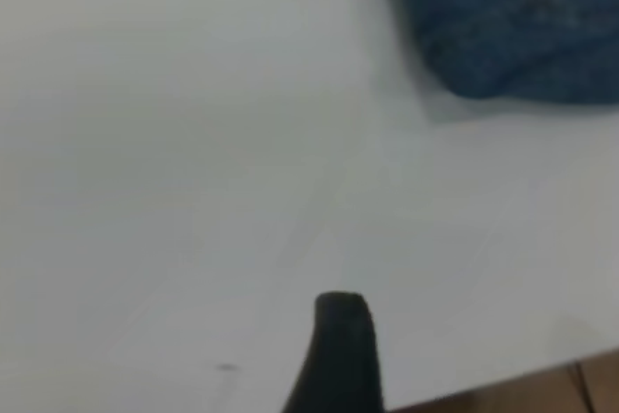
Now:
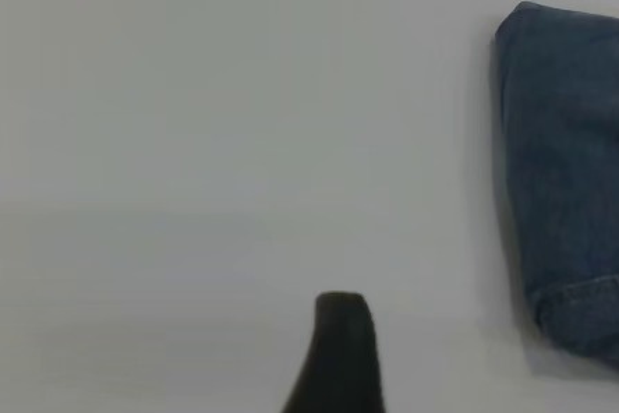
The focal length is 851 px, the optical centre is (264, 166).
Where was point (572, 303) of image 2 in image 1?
[463, 44]
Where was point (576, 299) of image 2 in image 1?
[467, 38]
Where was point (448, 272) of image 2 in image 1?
[327, 32]
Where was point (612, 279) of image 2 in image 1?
[504, 6]
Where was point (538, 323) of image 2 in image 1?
[430, 71]
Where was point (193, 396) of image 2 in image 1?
[71, 240]
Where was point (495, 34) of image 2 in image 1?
out of view
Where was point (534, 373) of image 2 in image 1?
[431, 123]
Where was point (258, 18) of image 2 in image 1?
out of view
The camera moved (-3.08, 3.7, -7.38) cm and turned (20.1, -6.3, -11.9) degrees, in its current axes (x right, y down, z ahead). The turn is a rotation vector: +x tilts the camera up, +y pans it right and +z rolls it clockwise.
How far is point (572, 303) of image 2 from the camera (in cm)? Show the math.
In image 1: (463, 44)
Lens distortion: small
Corrected for the turn = (463, 44) rotated by (-20.1, 6.3, 11.9) degrees = (560, 402)
Parallax in y = 402 − 303 = 99 px
Pixels from centre = 402 − 166 = 236 px
Depth = (focal length × move down − pixels from centre × move ahead) / parallax = (851 × 3.7 − 236 × (-7.38)) / 99 = (3148.7 − (-1741.68)) / 99 = 4890.38 / 99 = 49.4 cm
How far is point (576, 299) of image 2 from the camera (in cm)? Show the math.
In image 1: (467, 38)
Lens distortion: small
Corrected for the turn = (467, 38) rotated by (-20.1, 6.3, 11.9) degrees = (565, 397)
Parallax in y = 397 − 299 = 98 px
Pixels from centre = 397 − 166 = 231 px
Depth = (focal length × move down − pixels from centre × move ahead) / parallax = (851 × 3.7 − 231 × (-7.38)) / 98 = (3148.7 − (-1704.78)) / 98 = 4853.48 / 98 = 49.5 cm
